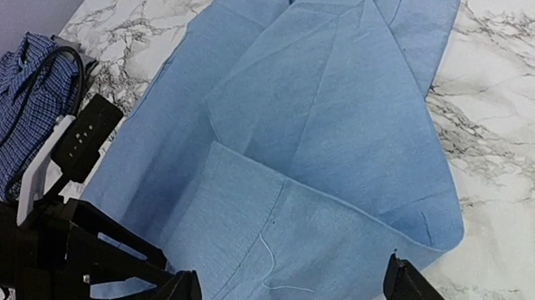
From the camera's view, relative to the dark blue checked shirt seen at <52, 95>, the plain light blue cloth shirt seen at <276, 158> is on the right.
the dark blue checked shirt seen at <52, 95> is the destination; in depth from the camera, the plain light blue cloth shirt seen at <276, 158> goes farther
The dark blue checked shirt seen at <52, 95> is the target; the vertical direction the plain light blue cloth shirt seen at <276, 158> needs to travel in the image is up.
